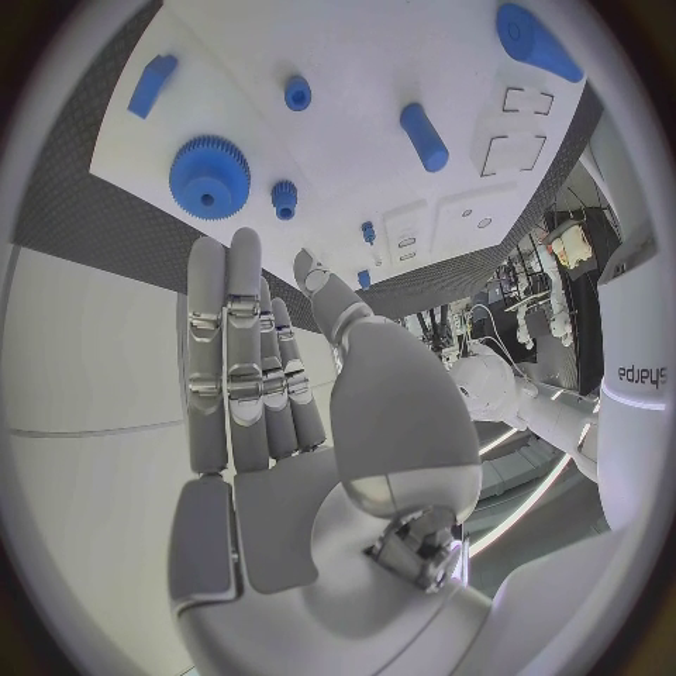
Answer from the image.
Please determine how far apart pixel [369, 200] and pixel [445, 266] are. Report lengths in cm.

About 25.9 cm.

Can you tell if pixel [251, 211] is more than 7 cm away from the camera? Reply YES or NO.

YES

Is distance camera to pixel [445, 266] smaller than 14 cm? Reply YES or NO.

NO

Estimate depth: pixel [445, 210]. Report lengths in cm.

Roughly 18.2 cm.

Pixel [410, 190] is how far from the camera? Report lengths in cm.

Approximately 16.2 cm.

